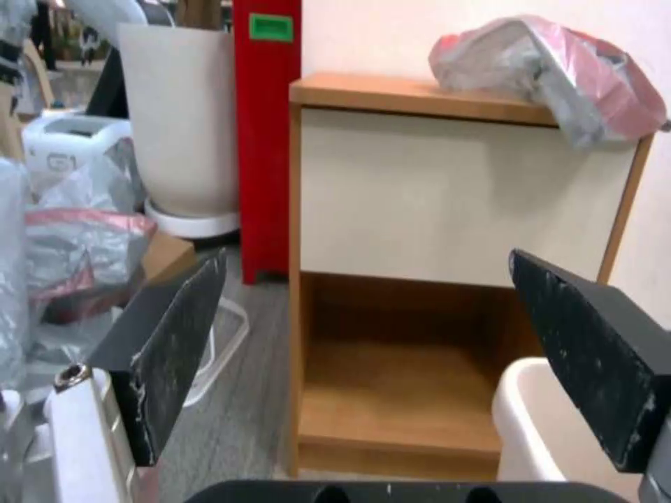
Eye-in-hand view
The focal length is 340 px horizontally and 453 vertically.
Camera-wise, the spot at (120, 218) or the spot at (542, 436), which is closer? Answer: The spot at (542, 436).
Depth reading at the spot at (616, 198)? Answer: Approximately 374mm.
In this picture, how far from the camera is the spot at (239, 326)? Answer: Approximately 815mm.
I need to know which is nearer the camera, the spot at (109, 281) or the spot at (514, 397). Answer: The spot at (514, 397).
What distance separates the spot at (286, 372) from the camera? Answer: Approximately 716mm.
